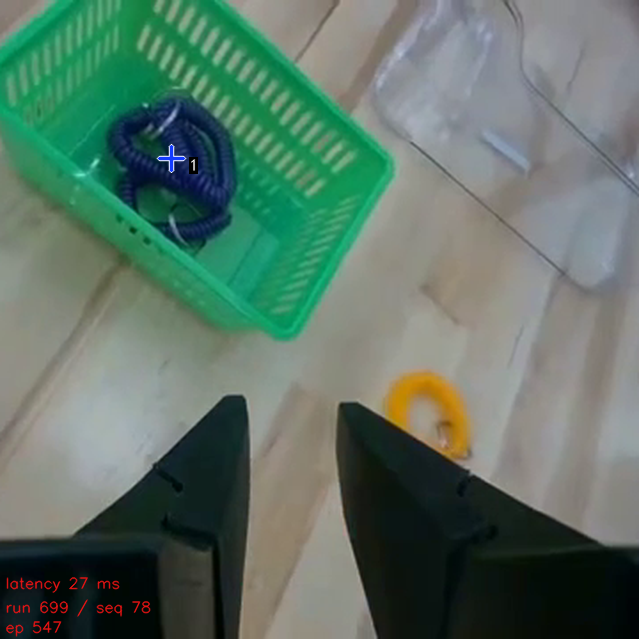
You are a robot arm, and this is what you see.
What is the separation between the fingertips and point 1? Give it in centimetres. 20.0
